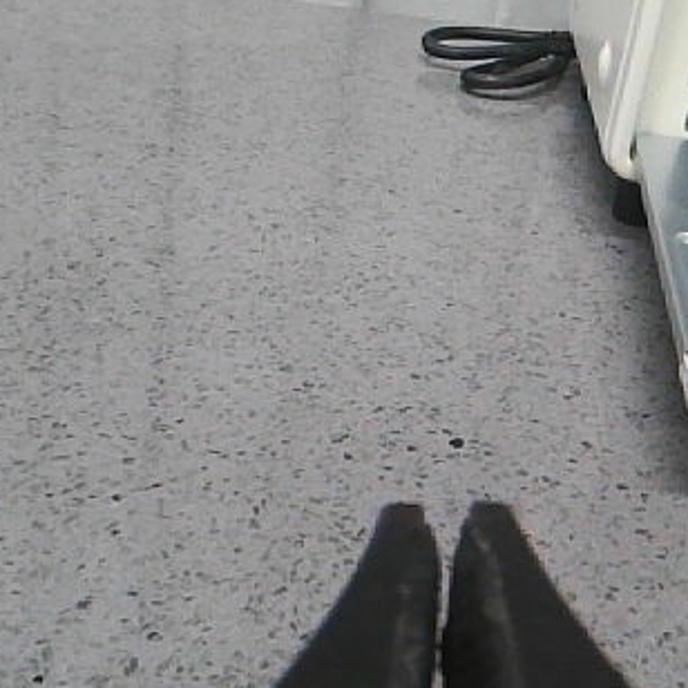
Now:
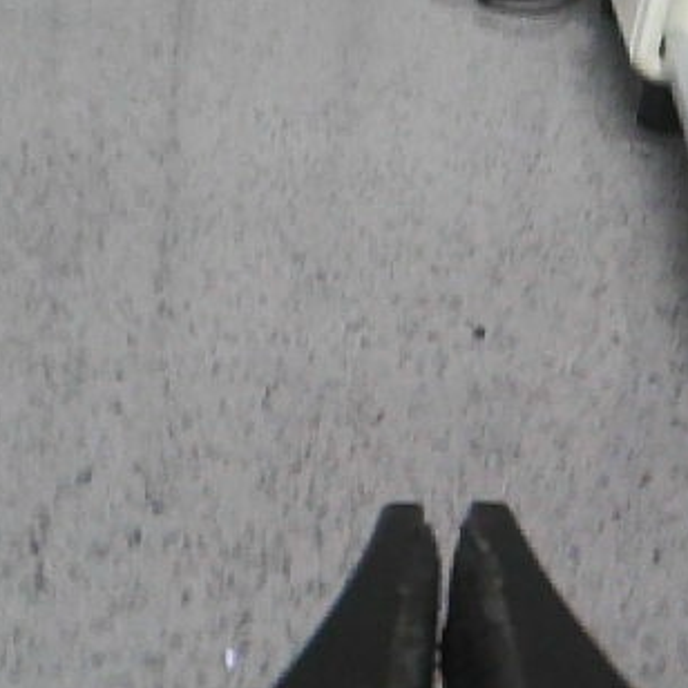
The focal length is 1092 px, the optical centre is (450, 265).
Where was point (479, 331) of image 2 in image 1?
[456, 440]
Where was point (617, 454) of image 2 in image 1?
[585, 567]
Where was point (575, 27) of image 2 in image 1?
[554, 114]
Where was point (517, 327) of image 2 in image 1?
[493, 435]
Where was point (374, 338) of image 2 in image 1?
[356, 450]
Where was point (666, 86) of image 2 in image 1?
[637, 184]
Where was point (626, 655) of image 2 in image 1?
out of view
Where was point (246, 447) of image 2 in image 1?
[235, 569]
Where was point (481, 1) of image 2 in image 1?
[465, 89]
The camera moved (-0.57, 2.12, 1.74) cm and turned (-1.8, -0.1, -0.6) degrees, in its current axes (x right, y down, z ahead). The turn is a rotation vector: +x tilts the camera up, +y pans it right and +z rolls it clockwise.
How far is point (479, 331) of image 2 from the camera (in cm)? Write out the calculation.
In image 1: (456, 440)
Lens distortion: small
With the camera's turn undone = (456, 440) rotated by (1.8, 0.1, 0.6) degrees = (456, 405)
Shift in y = 405 − 331 = 74 px
Pixels from centre = 405 − 265 = 140 px
Depth = (focal length × move down − pixels from centre × move ahead) / shift = (1092 × 2.12 − 140 × 1.74) / 74 = (2315.04 − 243.6) / 74 = 2071.44 / 74 = 28.0 cm
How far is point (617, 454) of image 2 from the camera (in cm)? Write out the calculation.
In image 1: (585, 567)
Lens distortion: small
With the camera's turn undone = (585, 567) rotated by (1.8, 0.1, 0.6) degrees = (583, 532)
Shift in y = 532 − 454 = 78 px
Pixels from centre = 532 − 265 = 267 px
Depth = (focal length × move down − pixels from centre × move ahead) / shift = (1092 × 2.12 − 267 × 1.74) / 78 = (2315.04 − 464.58) / 78 = 1850.46 / 78 = 23.7 cm
